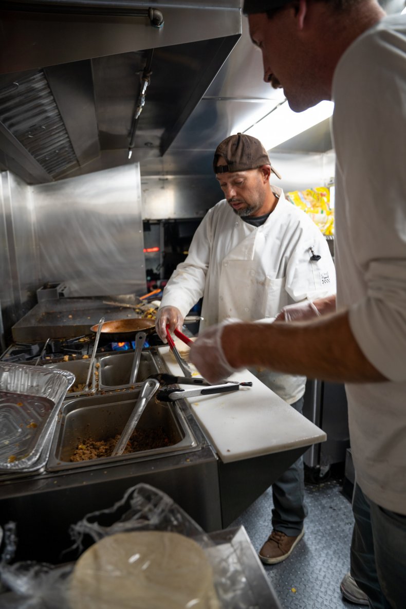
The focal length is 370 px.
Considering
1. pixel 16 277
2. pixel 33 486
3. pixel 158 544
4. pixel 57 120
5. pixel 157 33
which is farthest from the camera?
pixel 16 277

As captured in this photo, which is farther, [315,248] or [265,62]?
[315,248]

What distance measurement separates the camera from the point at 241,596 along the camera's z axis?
1.82ft

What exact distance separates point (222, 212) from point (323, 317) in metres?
1.51

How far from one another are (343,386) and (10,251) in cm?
238

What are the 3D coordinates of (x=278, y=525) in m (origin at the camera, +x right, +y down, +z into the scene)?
(0.38, 1.09, 1.85)

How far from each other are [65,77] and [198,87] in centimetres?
70

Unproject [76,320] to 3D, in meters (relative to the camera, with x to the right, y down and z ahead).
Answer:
(-0.80, 0.10, 2.38)

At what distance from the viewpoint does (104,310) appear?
2721 mm

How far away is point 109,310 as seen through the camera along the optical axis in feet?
9.00

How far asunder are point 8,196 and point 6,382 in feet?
5.91

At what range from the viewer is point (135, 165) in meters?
3.74

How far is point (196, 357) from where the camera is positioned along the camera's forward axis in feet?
2.81

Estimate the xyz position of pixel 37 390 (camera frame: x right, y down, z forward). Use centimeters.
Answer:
(-57, 30, 129)

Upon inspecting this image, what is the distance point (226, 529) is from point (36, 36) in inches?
61.0

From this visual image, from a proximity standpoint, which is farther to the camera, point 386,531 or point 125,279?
point 125,279

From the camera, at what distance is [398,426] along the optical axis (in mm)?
772

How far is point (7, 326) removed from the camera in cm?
235

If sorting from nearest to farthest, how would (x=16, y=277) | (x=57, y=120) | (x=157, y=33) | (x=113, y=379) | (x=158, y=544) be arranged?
(x=158, y=544), (x=157, y=33), (x=113, y=379), (x=57, y=120), (x=16, y=277)

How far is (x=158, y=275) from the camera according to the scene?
4152 millimetres

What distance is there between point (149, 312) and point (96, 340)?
2.84ft

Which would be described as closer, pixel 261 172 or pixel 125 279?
pixel 261 172

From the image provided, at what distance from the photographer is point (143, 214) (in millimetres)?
3943
